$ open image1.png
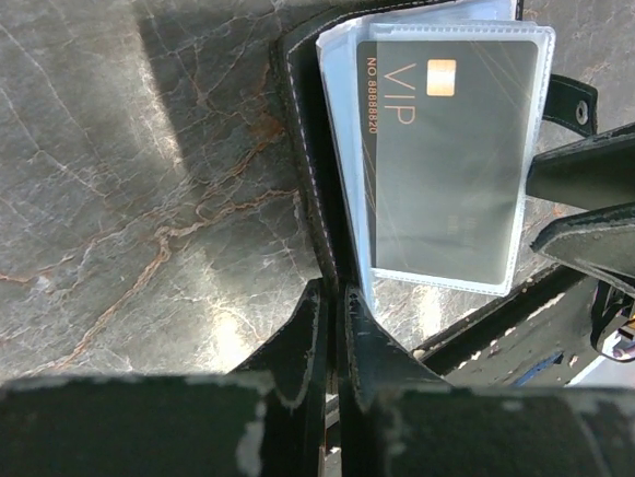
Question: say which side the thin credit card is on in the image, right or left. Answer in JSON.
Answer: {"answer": "right"}

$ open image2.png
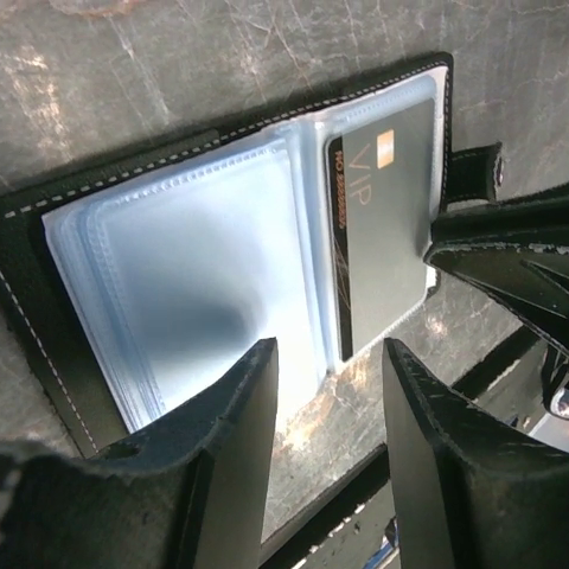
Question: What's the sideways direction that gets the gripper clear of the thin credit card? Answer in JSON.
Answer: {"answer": "left"}

